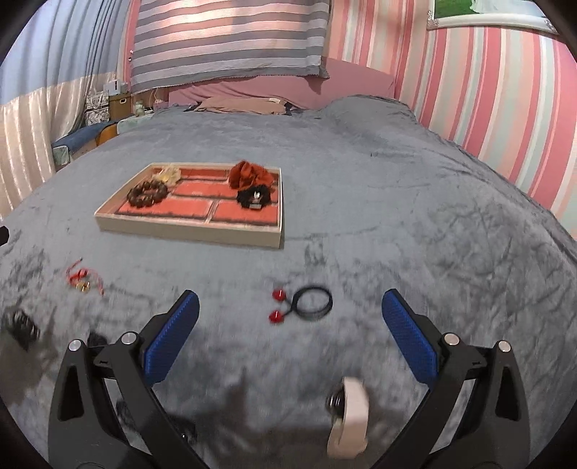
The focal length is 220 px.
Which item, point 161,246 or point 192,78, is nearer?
point 161,246

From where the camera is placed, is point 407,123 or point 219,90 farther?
point 219,90

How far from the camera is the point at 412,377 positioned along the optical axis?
0.181 m

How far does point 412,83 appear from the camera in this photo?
1340 mm

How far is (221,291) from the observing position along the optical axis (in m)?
0.252

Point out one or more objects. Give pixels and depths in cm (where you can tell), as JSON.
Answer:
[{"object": "brick-patterned tray", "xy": [188, 229], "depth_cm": 29.8}, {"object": "red cord bracelet", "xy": [85, 280]}]

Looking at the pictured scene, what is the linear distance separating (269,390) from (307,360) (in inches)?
2.00

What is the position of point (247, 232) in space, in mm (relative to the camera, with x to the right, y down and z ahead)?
(-57, 4, 306)

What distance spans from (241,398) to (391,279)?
0.820 feet

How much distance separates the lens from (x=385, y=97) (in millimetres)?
1521

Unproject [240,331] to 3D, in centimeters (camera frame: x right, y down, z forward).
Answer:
(-5.0, 10.7, 21.5)

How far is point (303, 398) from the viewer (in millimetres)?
165

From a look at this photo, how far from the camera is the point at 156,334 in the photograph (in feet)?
0.225

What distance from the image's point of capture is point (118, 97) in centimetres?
136.4

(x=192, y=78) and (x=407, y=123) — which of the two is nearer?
(x=407, y=123)

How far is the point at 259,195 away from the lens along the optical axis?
439 millimetres

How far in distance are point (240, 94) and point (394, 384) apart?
6.432 ft

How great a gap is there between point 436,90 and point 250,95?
145.3 centimetres
